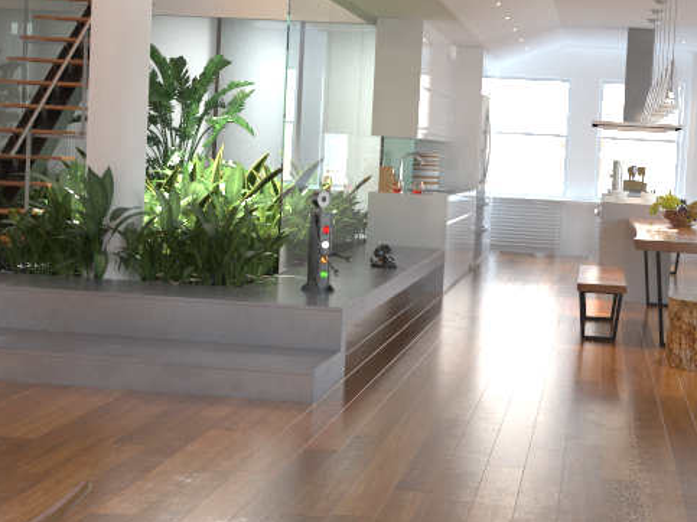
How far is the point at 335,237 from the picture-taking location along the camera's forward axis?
959 cm

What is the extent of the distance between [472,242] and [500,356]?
222 inches

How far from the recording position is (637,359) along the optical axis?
7.53 meters

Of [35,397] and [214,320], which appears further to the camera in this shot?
[214,320]

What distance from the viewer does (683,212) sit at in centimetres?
941

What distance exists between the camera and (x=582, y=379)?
22.2ft

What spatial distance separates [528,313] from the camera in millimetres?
9537

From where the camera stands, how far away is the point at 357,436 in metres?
5.26

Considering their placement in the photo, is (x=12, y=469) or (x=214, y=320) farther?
(x=214, y=320)

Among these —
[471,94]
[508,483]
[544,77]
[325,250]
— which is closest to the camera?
[508,483]

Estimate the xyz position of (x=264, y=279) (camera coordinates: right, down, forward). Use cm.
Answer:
(-49, 11, 766)

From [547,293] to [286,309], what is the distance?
4.95 metres

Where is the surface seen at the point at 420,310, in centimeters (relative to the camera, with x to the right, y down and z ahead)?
(54, 37, 945)

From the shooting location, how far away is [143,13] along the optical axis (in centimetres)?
728

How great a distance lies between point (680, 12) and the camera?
36.3ft

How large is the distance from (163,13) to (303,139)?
148 inches

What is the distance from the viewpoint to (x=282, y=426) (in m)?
5.41

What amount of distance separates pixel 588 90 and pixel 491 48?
263 centimetres

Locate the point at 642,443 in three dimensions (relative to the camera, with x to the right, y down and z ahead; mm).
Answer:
(1233, 766, 5297)

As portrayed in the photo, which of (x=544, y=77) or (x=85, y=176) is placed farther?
(x=544, y=77)

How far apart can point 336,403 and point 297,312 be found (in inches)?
28.3

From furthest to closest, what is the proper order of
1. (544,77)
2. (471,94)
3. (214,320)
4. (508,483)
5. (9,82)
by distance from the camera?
(544,77)
(471,94)
(9,82)
(214,320)
(508,483)

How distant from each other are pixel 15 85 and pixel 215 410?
492cm
